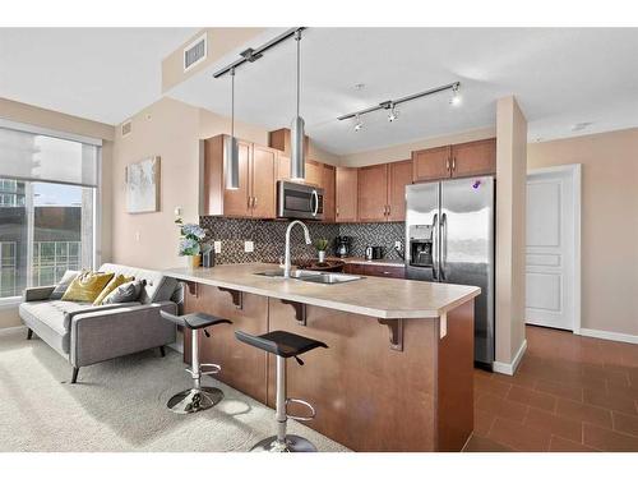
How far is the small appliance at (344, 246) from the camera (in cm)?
526.2
